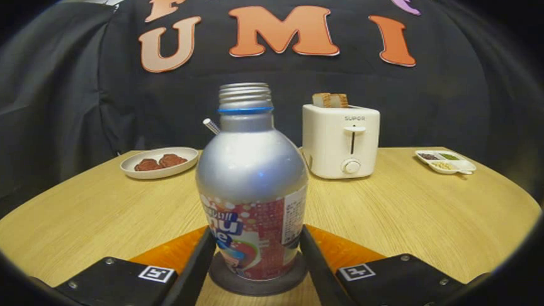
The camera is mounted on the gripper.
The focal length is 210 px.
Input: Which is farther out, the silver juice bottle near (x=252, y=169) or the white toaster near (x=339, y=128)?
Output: white toaster
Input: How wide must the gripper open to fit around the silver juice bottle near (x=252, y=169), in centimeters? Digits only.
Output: 6.1
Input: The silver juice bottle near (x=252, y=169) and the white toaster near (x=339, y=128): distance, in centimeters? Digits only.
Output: 29.0
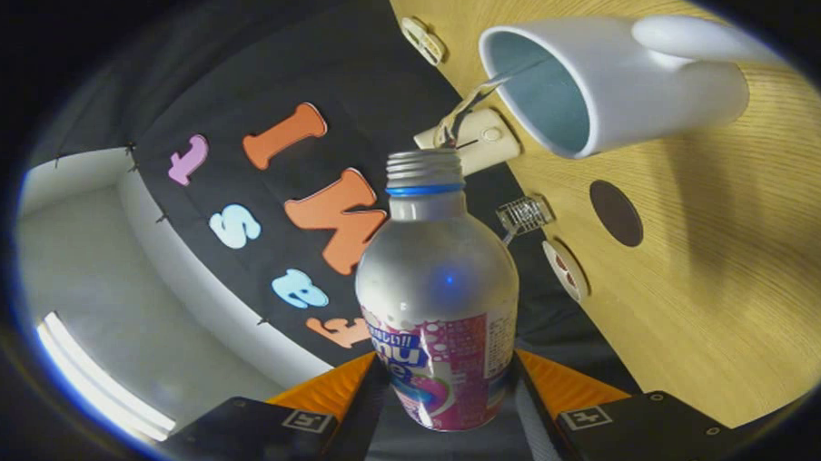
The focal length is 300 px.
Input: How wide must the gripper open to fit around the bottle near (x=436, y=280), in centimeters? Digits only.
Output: 6.2
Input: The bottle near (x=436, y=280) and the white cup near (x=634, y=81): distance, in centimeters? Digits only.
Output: 10.0
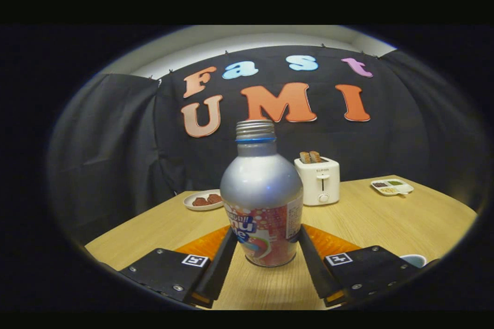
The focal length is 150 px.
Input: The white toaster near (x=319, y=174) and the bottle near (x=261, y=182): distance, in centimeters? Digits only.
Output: 35.4
